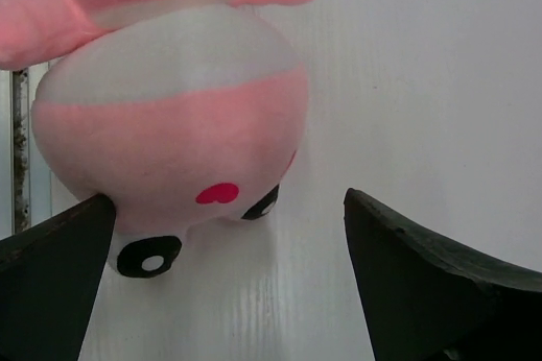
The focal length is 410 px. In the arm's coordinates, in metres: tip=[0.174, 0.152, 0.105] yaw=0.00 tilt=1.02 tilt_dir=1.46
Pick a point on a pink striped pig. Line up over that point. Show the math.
Pink striped pig: pixel (169, 111)
Spot straight below the gripper: (227, 201)
Error right in the image: about -0.021 m
Error up in the image: about 0.028 m
Image right, in the arm's axes = (cos(yaw), sin(yaw)) = (cos(0.00), sin(0.00)) = (1.000, 0.000)
Image up, in the arm's axes = (-sin(yaw), cos(yaw)) = (0.000, 1.000)
Move = error right * image right + error up * image up = -0.021 * (1.000, 0.000) + 0.028 * (0.000, 1.000) = (-0.021, 0.028) m
Target = tip + move = (0.174, 0.152) + (-0.021, 0.028) = (0.153, 0.180) m
Length of the move = sqrt((-0.021)^2 + 0.028^2) = 0.035 m
Lined up already (within 0.02 m)? 0.035 >= 0.02, so no
